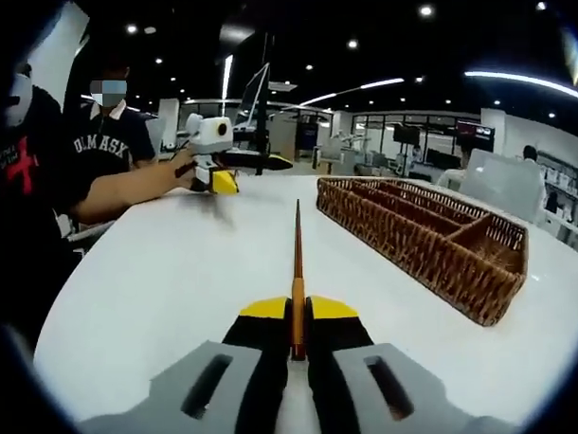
1. Give me the range from the camera to the point at (x=185, y=187).
roughly 0.363 m
2. distance from camera to the point at (x=131, y=268)?
roughly 0.150 m
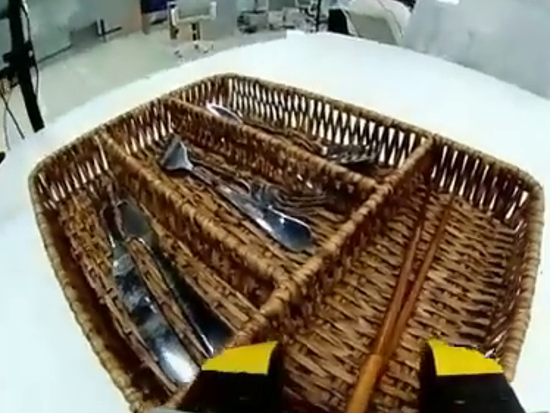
3. Give me the range from the camera to the point at (x=333, y=3).
roughly 3.455 m
4. distance from camera to the point at (x=490, y=338)?
roughly 0.118 m
